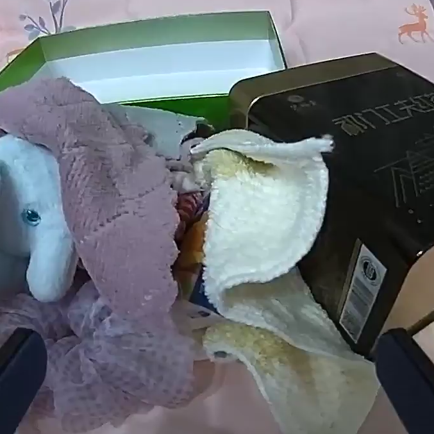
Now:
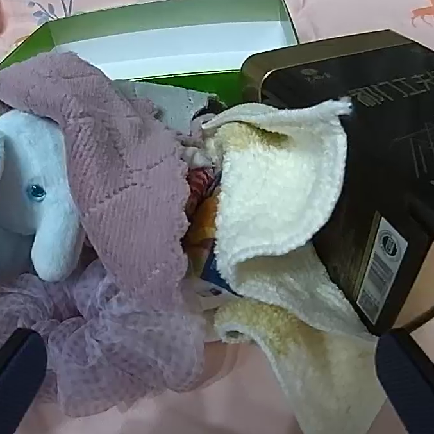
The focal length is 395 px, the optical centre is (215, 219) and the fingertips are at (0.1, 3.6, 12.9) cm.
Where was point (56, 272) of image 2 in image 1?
[51, 292]
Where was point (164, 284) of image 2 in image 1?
[156, 309]
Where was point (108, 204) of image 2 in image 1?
[102, 232]
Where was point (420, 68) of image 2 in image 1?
[404, 93]
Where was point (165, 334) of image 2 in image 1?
[157, 354]
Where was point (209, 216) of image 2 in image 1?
[197, 241]
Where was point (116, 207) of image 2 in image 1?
[110, 235]
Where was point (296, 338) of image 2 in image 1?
[281, 358]
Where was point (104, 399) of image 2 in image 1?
[99, 414]
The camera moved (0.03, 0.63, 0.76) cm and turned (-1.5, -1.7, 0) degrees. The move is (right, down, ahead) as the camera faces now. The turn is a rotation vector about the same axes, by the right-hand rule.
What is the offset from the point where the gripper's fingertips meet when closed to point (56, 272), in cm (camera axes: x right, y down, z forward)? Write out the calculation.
In image 1: (51, 292)
Lens distortion: too large to triangulate
Estimated depth ≈ 16.4 cm
Right of the camera ≈ -7.1 cm
Down from the camera ≈ 2.3 cm
From the fingertips = (right, down, depth) − fingertips = (-7.1, 2.3, 16.4) − (0.1, 3.6, 12.9) = (-7.2, -1.3, 3.5) cm
Is that point where the fingertips would close? no
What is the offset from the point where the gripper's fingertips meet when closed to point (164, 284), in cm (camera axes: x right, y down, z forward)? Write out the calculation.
In image 1: (156, 309)
Lens distortion: too large to triangulate
Estimated depth ≈ 13.2 cm
Right of the camera = (x − centre x) × depth ÷ focal length = (164 − 215) × 13.2 ÷ 395 = -1.7 cm
Down from the camera = (y − centre y) × depth ÷ focal length = (284 − 219) × 13.2 ÷ 395 = 2.2 cm
From the fingertips = (right, down, depth) − fingertips = (-1.7, 2.2, 13.2) − (0.1, 3.6, 12.9) = (-1.8, -1.4, 0.3) cm
Is that point where the fingertips would close? maybe
